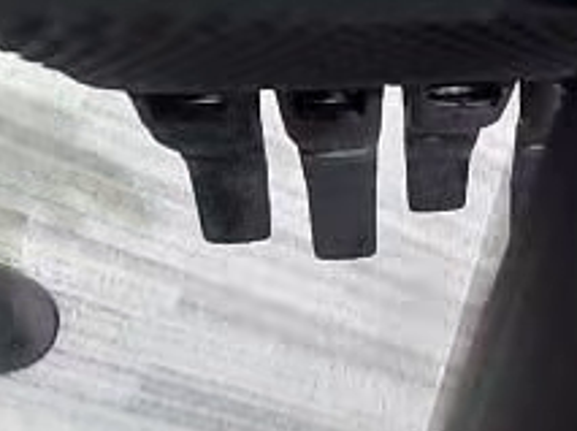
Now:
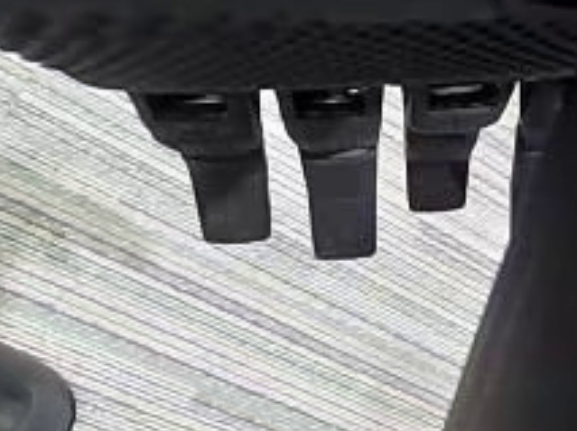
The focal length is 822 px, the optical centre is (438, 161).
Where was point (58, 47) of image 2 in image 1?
on the gripper
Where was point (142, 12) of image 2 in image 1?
on the gripper
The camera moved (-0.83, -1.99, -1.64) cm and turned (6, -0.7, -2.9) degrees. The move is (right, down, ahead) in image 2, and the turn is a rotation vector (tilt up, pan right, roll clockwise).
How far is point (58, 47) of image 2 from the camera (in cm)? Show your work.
Match in image 1: it moves with the camera, so can't triangulate
Depth ≈ 8.5 cm
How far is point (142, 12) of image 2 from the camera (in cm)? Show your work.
Match in image 1: it moves with the camera, so can't triangulate
Depth ≈ 7.6 cm
